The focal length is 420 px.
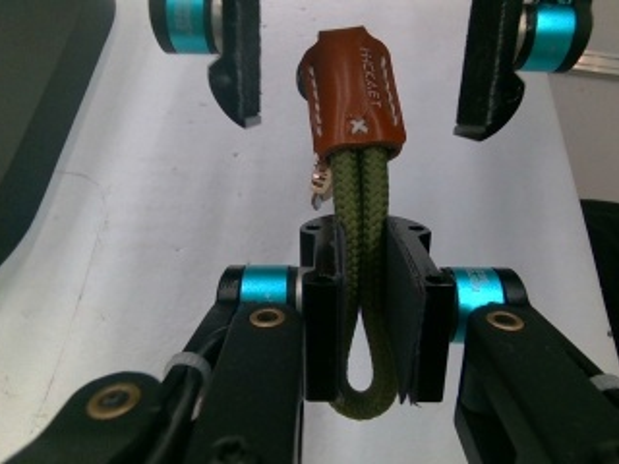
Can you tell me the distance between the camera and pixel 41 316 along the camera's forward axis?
0.666 ft

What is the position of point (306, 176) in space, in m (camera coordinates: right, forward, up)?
(-0.001, 0.239, 0.031)

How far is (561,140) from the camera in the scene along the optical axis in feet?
0.827

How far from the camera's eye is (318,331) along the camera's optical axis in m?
0.074

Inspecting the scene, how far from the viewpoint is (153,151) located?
0.806ft

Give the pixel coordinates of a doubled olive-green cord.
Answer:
(360,203)

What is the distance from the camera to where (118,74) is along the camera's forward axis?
272 millimetres

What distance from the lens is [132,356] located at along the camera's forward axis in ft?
0.639

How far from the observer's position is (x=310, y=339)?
0.245 ft

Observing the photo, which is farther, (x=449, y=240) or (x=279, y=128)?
(x=279, y=128)

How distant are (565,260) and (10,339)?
0.910 feet

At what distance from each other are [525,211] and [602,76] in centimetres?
140.2

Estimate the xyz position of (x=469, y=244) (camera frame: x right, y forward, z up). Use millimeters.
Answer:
(85, 221, -7)

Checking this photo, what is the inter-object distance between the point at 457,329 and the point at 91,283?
19.2 centimetres

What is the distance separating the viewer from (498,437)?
66mm

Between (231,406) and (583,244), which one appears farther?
(583,244)

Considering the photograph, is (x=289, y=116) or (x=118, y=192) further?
(x=289, y=116)

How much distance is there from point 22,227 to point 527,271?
0.859 feet
